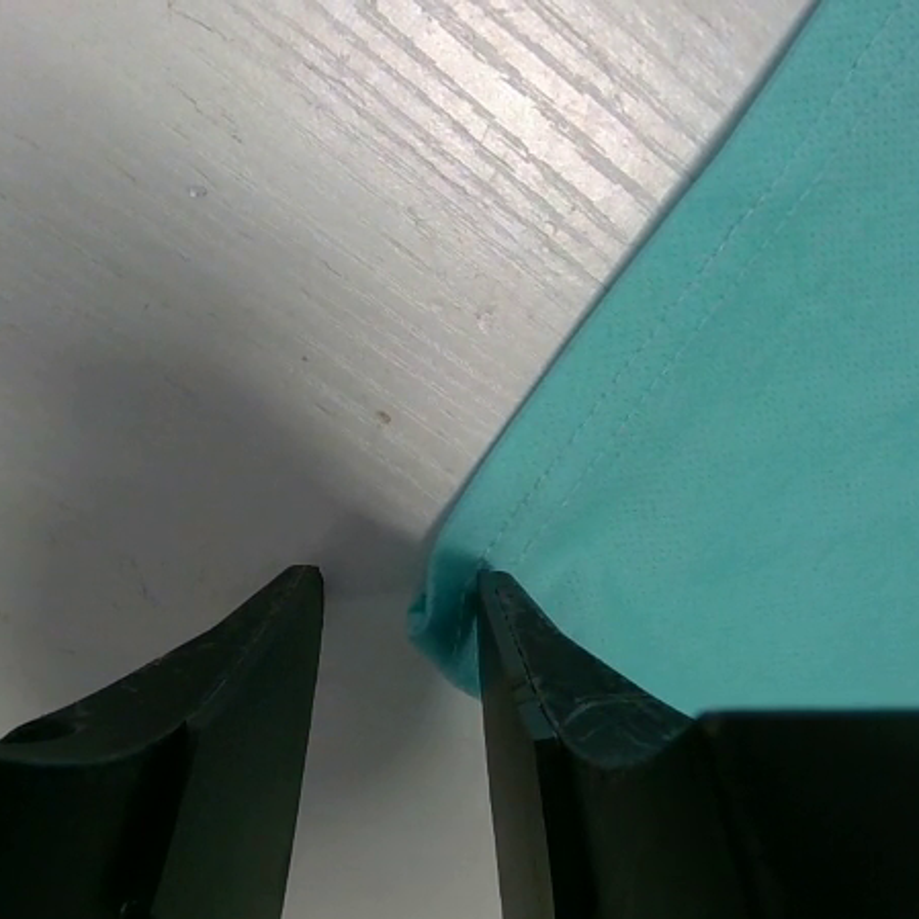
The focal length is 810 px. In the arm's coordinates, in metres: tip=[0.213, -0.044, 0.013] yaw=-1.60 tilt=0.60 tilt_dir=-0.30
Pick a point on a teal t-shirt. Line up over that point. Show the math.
Teal t-shirt: pixel (797, 475)
Where the gripper would land: (392, 578)
Error right in the picture ≈ 0.080 m
Error up in the picture ≈ 0.017 m
Picture right, in the arm's axes = (cos(yaw), sin(yaw)) = (cos(-1.60), sin(-1.60)) = (-0.029, -1.000)
Picture up, in the arm's axes = (-sin(yaw), cos(yaw)) = (1.000, -0.029)
Move = error right × picture right + error up × picture up = 0.080 × (-0.029, -1.000) + 0.017 × (1.000, -0.029) = (0.015, -0.080) m
Target = tip + move = (0.213, -0.044) + (0.015, -0.080) = (0.228, -0.124) m
Distance to move = √(0.015² + (-0.080)²) = 0.081 m
Already lined up (within 0.02 m)? 0.081 ≥ 0.02, so no
